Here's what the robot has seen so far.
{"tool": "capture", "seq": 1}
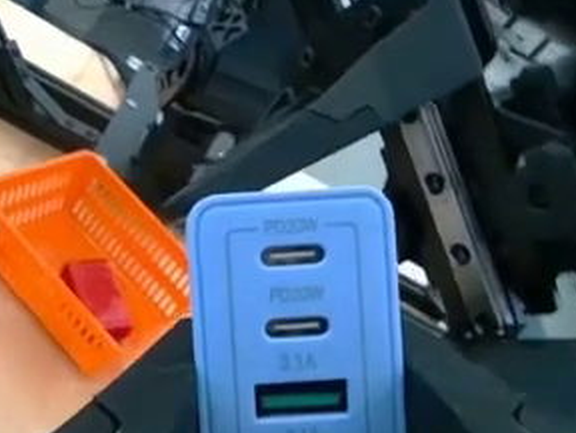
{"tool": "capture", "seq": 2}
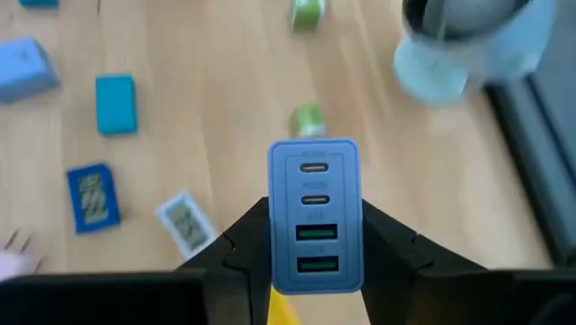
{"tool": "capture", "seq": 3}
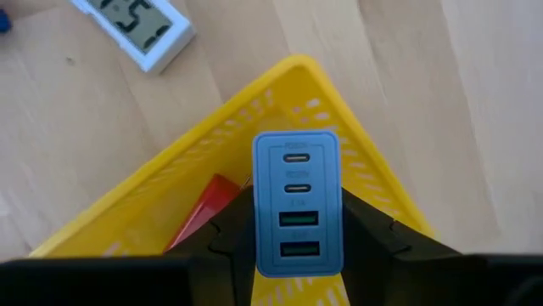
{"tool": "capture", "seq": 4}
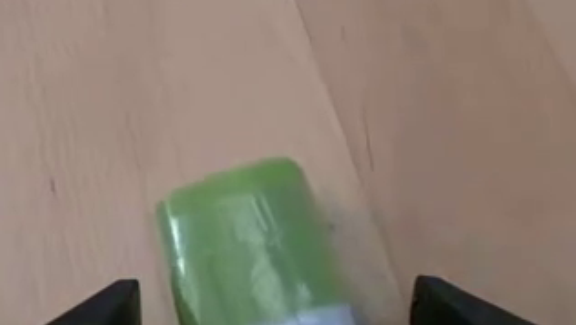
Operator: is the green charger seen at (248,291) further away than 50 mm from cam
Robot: Yes
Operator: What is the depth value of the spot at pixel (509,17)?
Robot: 138 mm
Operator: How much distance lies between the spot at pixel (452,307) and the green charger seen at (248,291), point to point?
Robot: 31 mm
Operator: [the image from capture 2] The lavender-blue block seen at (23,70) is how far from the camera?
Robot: 284 mm
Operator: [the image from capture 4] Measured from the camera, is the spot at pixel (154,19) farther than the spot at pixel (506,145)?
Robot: Yes
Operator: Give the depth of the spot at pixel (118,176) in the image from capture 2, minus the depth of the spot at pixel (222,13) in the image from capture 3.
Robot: 144 mm
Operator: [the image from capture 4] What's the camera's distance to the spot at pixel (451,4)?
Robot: 142 mm
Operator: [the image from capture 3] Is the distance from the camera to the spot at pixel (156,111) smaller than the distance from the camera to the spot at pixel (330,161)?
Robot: No
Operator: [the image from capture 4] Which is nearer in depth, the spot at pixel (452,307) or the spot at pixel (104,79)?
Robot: The spot at pixel (452,307)
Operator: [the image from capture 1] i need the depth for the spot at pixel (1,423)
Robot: 368 mm
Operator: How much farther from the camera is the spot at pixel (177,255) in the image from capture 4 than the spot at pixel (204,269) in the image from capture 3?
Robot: 59 mm
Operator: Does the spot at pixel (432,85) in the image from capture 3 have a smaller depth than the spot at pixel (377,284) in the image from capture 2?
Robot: No
